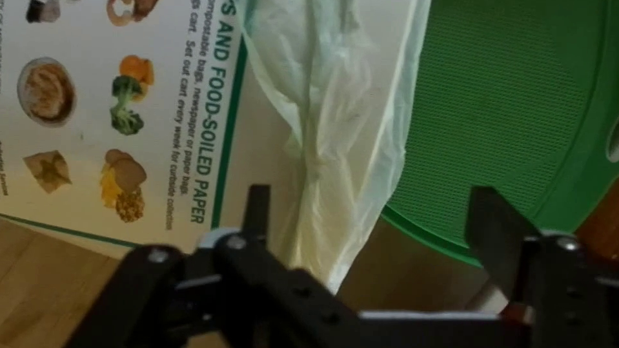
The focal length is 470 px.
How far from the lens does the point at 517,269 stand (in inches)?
5.32

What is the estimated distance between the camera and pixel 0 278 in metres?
0.38

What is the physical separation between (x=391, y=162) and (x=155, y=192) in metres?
0.11

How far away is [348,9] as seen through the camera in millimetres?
186

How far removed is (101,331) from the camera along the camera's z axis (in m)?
0.09

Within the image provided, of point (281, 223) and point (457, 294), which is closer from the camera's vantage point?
point (281, 223)

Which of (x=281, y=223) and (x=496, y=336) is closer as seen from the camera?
(x=496, y=336)

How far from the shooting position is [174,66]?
196mm

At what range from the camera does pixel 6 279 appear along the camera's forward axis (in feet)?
1.24

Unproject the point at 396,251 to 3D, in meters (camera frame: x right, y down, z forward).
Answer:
(0.098, 0.087, 0.548)

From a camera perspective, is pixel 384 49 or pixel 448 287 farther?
pixel 448 287

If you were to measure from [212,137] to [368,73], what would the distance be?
7.1 cm

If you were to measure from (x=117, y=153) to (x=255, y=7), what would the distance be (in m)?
0.09

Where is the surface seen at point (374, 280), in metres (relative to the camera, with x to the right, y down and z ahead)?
(0.074, 0.121, 0.552)

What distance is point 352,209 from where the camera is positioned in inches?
7.86

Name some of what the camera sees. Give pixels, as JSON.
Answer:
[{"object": "green lid", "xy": [517, 71]}]

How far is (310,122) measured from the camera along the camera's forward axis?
19.2cm

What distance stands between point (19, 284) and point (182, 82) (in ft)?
0.97
